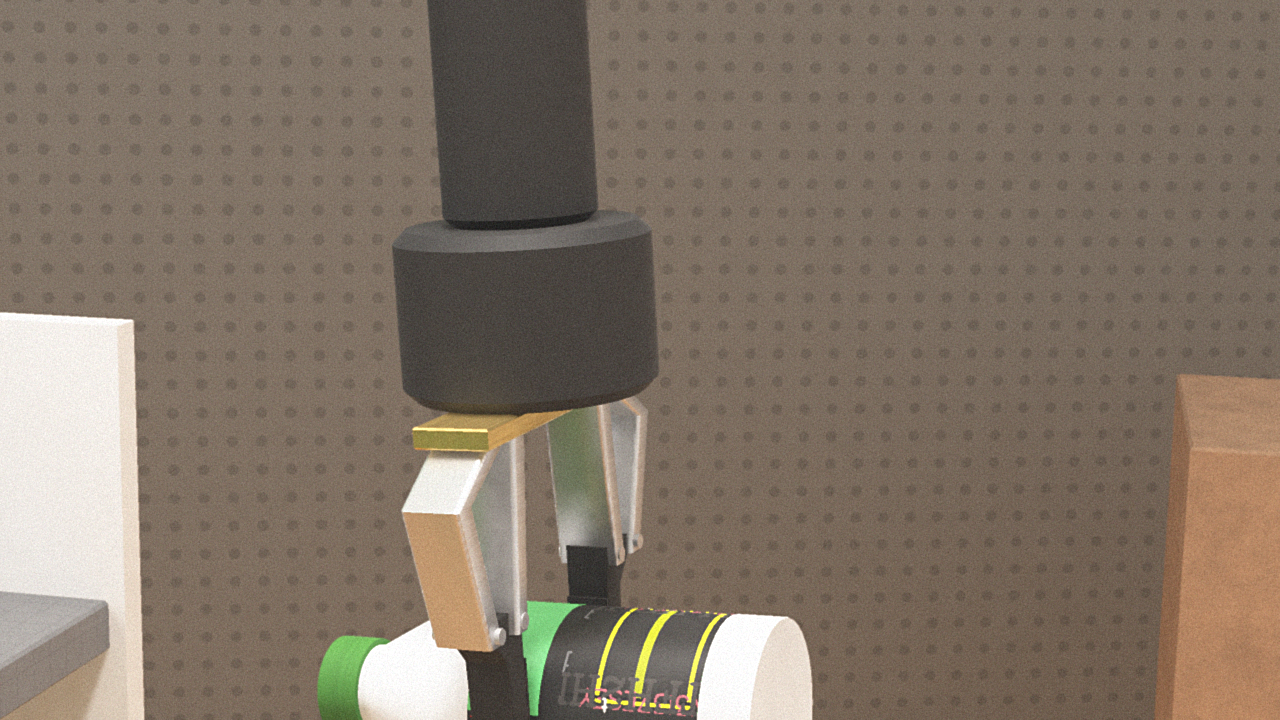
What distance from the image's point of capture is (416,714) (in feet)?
1.957

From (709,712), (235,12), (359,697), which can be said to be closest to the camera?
(709,712)

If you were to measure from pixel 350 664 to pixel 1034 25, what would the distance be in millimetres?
2681

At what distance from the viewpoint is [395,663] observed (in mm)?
610

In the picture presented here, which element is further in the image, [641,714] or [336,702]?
[336,702]

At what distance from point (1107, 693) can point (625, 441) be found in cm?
285.9

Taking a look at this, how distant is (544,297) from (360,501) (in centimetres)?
263.9

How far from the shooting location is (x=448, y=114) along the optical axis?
567mm

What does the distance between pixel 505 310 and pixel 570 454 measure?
0.085 m

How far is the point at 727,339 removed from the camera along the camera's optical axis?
3172 mm

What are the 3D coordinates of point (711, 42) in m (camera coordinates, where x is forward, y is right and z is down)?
(3.087, 0.108, -0.478)

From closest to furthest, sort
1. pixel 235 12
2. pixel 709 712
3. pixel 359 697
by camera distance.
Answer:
pixel 709 712, pixel 359 697, pixel 235 12

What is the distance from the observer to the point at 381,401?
3.126 metres

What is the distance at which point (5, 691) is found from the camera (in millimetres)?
1060

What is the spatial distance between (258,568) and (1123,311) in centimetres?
141.0

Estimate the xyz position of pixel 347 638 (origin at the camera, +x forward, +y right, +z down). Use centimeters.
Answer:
(63.3, -9.0, 8.6)

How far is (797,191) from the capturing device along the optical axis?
314.3 cm

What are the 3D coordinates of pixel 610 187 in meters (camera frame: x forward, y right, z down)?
(3.108, -0.045, -0.262)

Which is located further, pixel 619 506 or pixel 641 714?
pixel 619 506

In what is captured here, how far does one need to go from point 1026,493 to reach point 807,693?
8.959ft

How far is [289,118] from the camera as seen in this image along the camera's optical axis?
3.034 metres

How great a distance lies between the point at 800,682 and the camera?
59.9 cm
